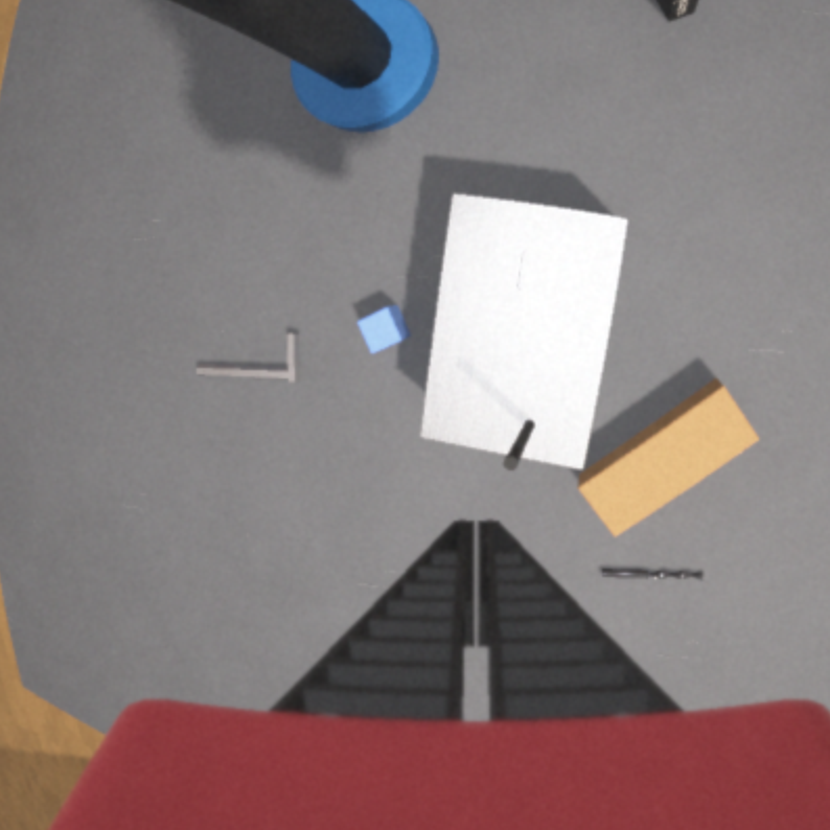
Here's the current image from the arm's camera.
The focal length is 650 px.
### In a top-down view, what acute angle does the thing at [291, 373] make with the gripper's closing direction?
Around 1°

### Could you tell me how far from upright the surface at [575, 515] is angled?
Around 90°

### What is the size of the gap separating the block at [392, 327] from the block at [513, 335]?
Around 0.03 meters

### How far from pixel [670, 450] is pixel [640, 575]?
Around 0.09 meters

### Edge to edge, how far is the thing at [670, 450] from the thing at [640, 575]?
Around 0.03 meters

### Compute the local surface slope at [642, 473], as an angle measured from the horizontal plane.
Around 0°

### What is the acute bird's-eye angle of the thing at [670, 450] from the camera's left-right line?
Around 40°

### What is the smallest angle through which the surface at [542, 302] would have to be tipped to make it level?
Around 0°

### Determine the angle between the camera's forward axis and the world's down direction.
Around 21°

